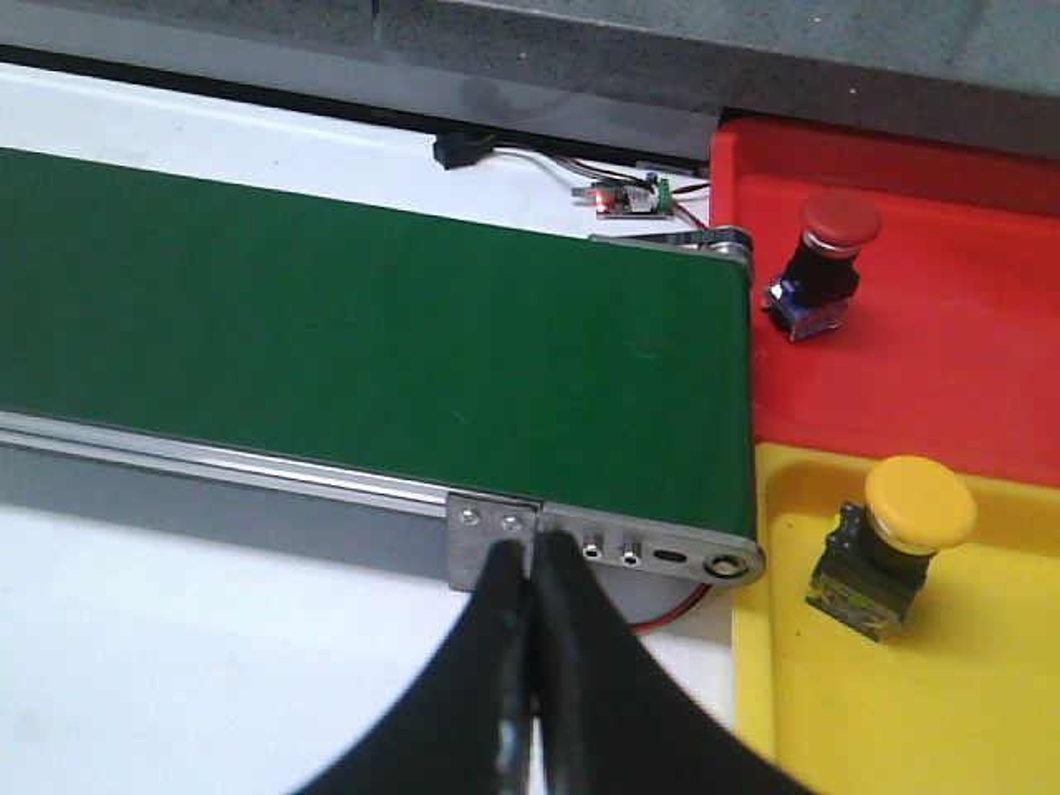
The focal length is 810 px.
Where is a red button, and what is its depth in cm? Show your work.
Location: (840, 216)
Opposite edges: (804, 218), (881, 218)
Apparent size = 881 - 804 = 77 px
True size ~ 3.6 cm
Depth = focal length * true size / apparent size = 810 * 3.6 / 77 = 37.9 cm
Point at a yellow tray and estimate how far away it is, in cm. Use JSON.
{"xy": [944, 708], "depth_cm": 31.7}
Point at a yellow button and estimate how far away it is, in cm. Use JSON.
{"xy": [921, 504], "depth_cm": 28.6}
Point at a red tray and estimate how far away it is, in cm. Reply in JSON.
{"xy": [939, 368], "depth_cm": 43.4}
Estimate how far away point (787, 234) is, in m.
0.500
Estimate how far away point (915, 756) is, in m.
0.304
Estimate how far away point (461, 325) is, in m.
0.343
